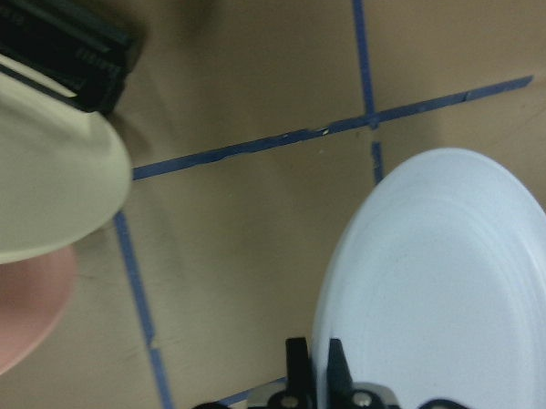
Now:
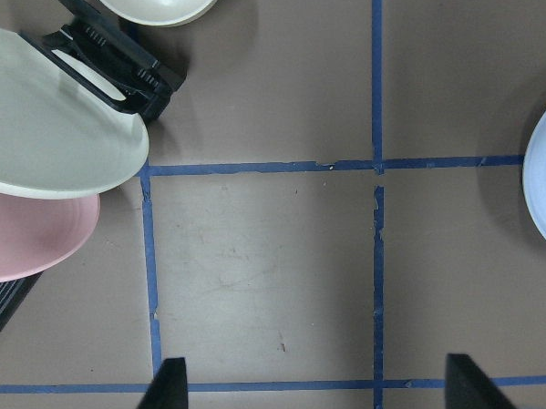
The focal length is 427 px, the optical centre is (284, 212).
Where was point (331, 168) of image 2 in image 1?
[325, 133]
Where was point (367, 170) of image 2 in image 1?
[361, 127]
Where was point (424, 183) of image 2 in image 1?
[417, 131]
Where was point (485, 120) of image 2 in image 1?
[465, 55]
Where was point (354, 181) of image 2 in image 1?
[350, 143]
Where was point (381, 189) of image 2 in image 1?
[377, 145]
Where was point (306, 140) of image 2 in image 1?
[294, 107]
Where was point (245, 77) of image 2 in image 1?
[213, 42]
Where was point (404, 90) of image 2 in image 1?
[387, 34]
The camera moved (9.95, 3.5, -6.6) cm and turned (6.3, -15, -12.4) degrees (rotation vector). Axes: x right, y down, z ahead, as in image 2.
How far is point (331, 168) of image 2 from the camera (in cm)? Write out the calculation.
Same point in image 1: (325, 133)
Lens distortion: small
Without the rotation = (325, 133) rotated by (-6.3, 15, 12.4) degrees = (454, 201)
Disparity in x = 454 - 331 = 123 px
Pixels from centre = 454 - 284 = 170 px
Depth = (focal length × move right - pixels from centre × move ahead) / disparity = (427 × 9.95 - 170 × (-6.6)) / 123 = (4248.65 - (-1122)) / 123 = 5370.65 / 123 = 43.7 cm
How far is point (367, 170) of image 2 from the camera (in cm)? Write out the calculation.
Same point in image 1: (361, 127)
Lens distortion: small
Without the rotation = (361, 127) rotated by (-6.3, 15, 12.4) degrees = (496, 202)
Disparity in x = 496 - 367 = 129 px
Pixels from centre = 496 - 284 = 212 px
Depth = (focal length × move right - pixels from centre × move ahead) / disparity = (427 × 9.95 - 212 × (-6.6)) / 129 = (4248.65 - (-1399.2)) / 129 = 5647.85 / 129 = 43.8 cm
